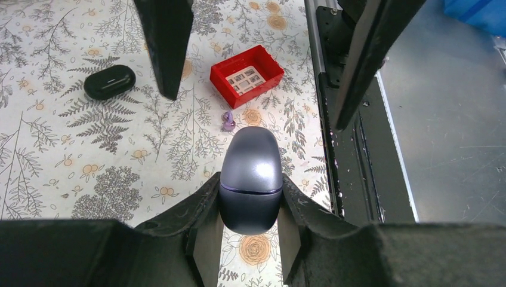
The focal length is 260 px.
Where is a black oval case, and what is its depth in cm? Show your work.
Location: (113, 81)
Endpoints: (104, 69), (115, 95)
Size in pixels = √((115 - 104)² + (95 - 69)²) = 28 px
True size ≈ 3.8 cm
Depth = focal length · true size / size in pixels = 260 · 3.8 / 28 = 35.3 cm
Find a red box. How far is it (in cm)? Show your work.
Location: (262, 76)
Endpoints: (236, 55), (258, 96)
Size in pixels = √((258 - 236)² + (96 - 55)²) = 47 px
True size ≈ 7.3 cm
Depth = focal length · true size / size in pixels = 260 · 7.3 / 47 = 40.4 cm
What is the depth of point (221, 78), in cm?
37.2
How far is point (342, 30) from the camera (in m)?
0.446
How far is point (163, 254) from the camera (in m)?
0.049
